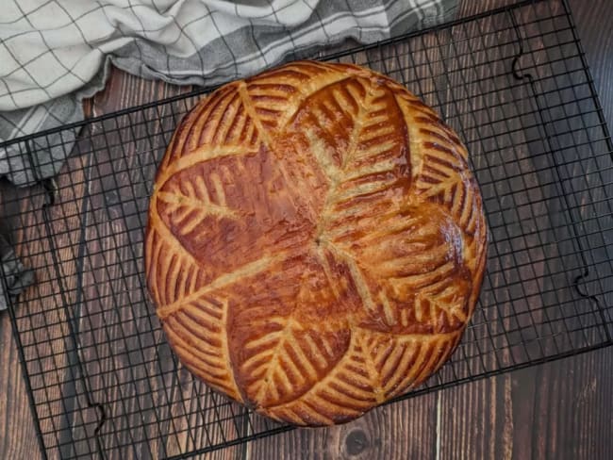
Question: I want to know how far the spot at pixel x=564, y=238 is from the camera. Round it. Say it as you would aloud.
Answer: eighty-eight centimetres

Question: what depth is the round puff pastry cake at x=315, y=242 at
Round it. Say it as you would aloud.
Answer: sixty-eight centimetres

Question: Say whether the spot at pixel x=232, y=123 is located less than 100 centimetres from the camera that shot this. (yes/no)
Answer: yes

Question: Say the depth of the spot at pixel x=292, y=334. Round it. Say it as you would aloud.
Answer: sixty-nine centimetres

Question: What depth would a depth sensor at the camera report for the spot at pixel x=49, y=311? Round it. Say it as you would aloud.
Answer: eighty-seven centimetres

